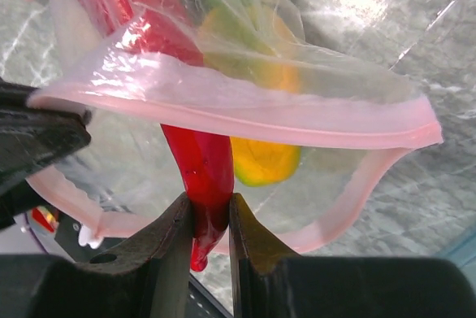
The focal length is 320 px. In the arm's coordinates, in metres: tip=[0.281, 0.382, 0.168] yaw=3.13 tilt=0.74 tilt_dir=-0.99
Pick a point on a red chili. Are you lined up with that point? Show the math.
Red chili: at (205, 189)
Spot straight below the gripper: (254, 168)
Offset right in the image ≈ 0.009 m, after correcting for the viewing angle (in raw pixels, the point is left of the landing spot)
Offset up in the image ≈ 0.013 m, after correcting for the viewing angle (in raw pixels, the point is below the landing spot)
Image right, in the arm's axes = (cos(yaw), sin(yaw)) = (cos(3.13), sin(3.13)) = (-1.000, 0.012)
Image up, in the arm's axes = (-sin(yaw), cos(yaw)) = (-0.012, -1.000)
Move = offset right * image right + offset up * image up = 0.009 * (-1.000, 0.012) + 0.013 * (-0.012, -1.000) = (-0.009, -0.013) m
Target = tip + move = (0.281, 0.382) + (-0.009, -0.013) = (0.272, 0.369) m
Length of the move = sqrt((-0.009)^2 + (-0.013)^2) = 0.016 m
Lined up (within 0.02 m)? 0.016 < 0.02, so yes
